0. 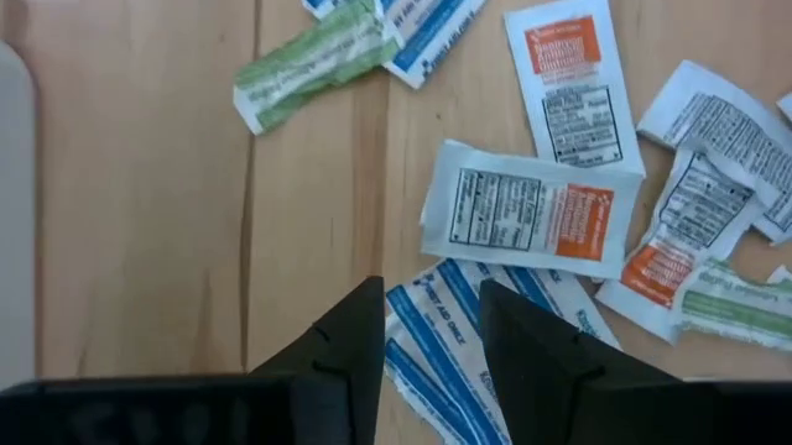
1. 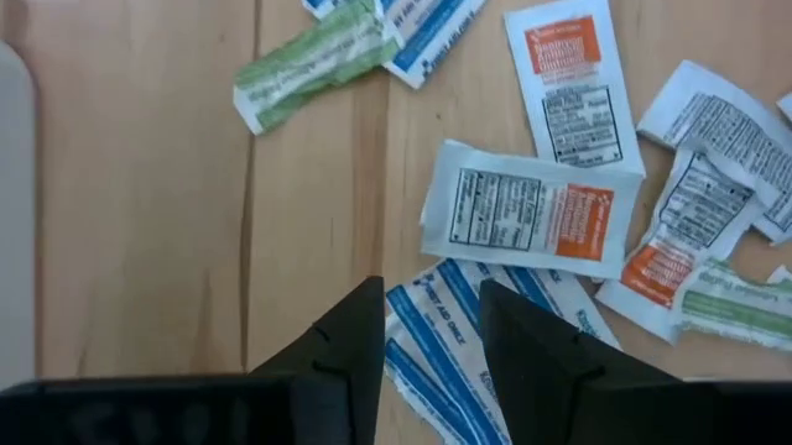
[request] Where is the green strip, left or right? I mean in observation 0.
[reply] Right.
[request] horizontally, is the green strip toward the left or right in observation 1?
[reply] Right.
